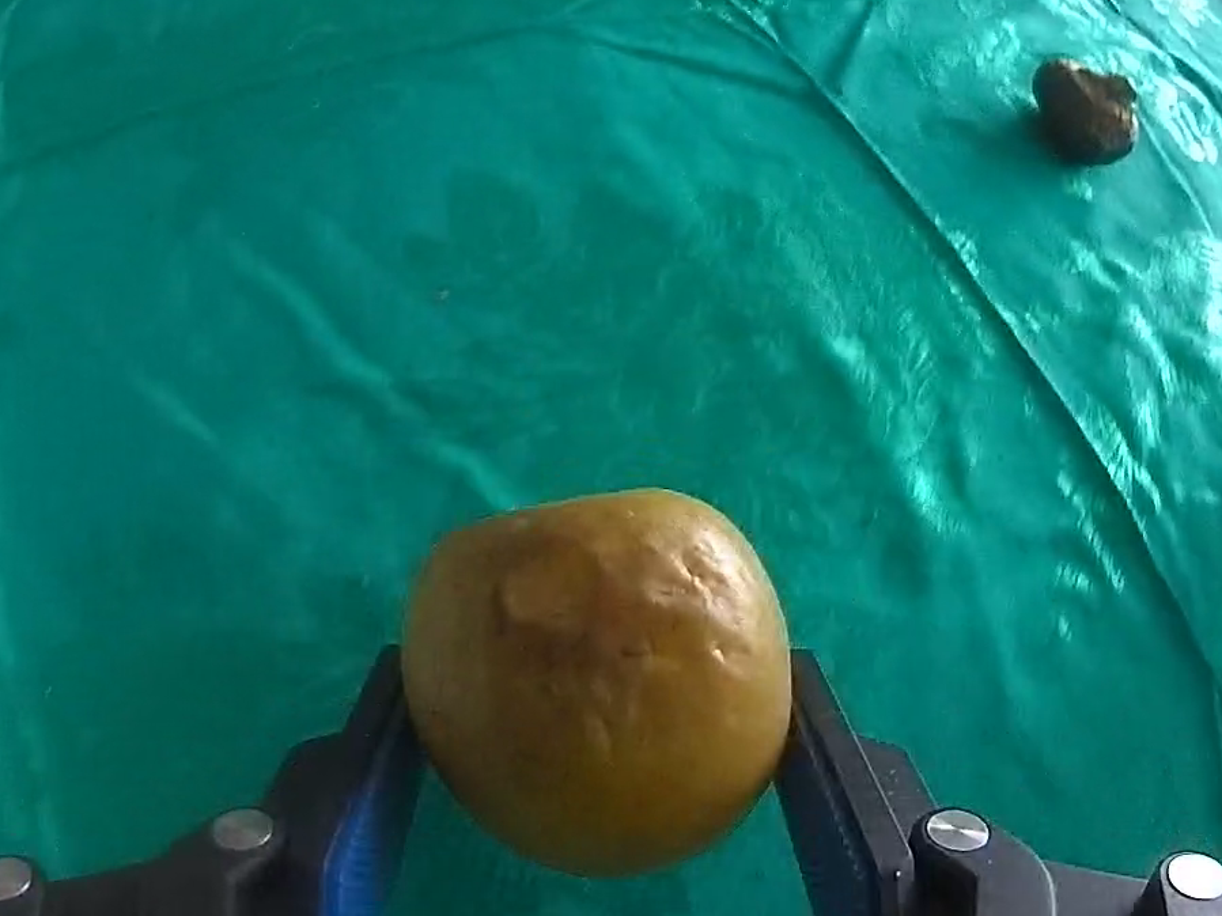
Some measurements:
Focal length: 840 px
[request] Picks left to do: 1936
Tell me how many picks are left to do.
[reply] There are 1936 picks left to do.
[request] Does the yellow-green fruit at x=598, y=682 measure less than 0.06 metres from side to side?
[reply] yes
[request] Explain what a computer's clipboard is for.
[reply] A clipboard temporarily holds copied or cut data so that it can be pasted somewhere else.
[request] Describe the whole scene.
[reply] A gripper with black and blue jaws holds a round, yellowish-brown fruit with a wrinkled, bruised top. Below it is a shiny green cloth with creases, and a small dark brown, lumpy object lies on the cloth toward the upper right.
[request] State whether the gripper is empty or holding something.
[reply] Holding something
